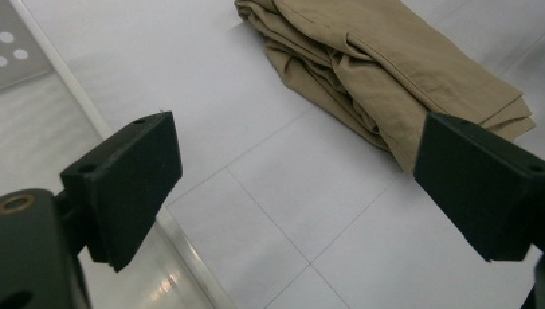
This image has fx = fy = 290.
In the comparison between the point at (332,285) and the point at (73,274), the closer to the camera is the point at (73,274).
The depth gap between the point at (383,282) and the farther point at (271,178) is 3.4 cm.
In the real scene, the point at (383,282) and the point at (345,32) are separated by 18.0 cm, point to point.
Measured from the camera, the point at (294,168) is 22.5 cm away.
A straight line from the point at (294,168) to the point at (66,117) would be 18.4 cm long.
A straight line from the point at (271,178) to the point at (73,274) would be 17.3 cm long.
